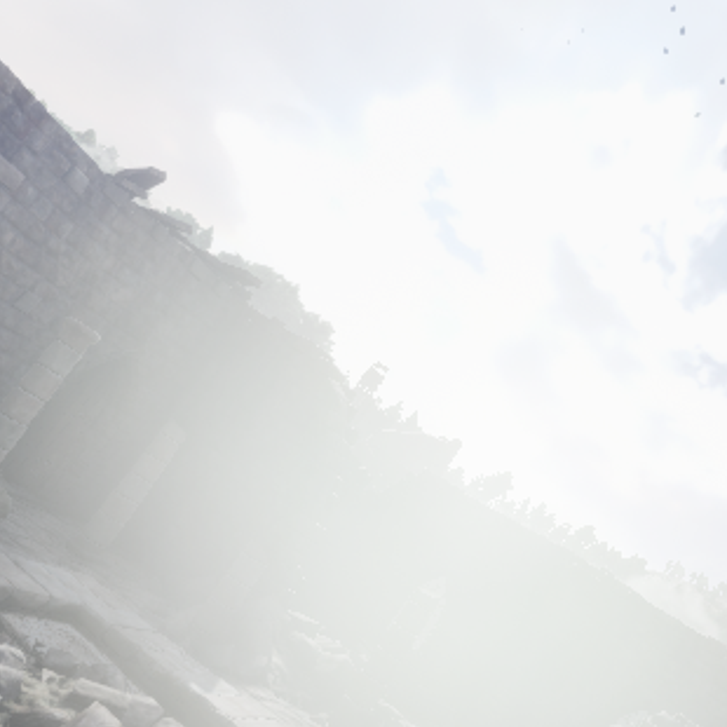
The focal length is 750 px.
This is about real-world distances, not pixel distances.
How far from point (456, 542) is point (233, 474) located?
10169 millimetres

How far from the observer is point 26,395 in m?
14.1

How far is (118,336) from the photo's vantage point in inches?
746

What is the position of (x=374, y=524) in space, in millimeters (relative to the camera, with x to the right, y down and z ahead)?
(502, 6140, 28051)

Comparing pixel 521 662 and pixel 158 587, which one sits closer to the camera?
pixel 158 587

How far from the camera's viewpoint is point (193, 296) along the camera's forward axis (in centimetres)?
2012

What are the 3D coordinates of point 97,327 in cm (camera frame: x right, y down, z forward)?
(-574, -65, 1842)

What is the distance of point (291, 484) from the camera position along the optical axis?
742 inches

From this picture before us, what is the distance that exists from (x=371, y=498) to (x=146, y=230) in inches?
546

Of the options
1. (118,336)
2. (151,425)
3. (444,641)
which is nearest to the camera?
(118,336)

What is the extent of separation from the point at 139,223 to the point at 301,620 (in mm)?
9543

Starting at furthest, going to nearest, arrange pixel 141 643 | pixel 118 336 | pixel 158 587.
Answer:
pixel 118 336, pixel 158 587, pixel 141 643

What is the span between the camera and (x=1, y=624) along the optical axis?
1098cm

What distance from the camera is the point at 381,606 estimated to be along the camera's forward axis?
26494 millimetres

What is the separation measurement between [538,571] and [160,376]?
1376 centimetres

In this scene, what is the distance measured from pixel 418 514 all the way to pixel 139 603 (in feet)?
44.6

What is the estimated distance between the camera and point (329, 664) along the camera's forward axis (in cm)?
1603

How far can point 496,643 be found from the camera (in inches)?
961

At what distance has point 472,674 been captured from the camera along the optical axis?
2427cm

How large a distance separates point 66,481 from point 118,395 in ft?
7.83

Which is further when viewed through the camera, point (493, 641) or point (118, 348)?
point (493, 641)

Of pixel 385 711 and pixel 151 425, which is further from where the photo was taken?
pixel 151 425

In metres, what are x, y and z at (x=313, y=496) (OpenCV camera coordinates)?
(-1.12, 3.31, 18.52)
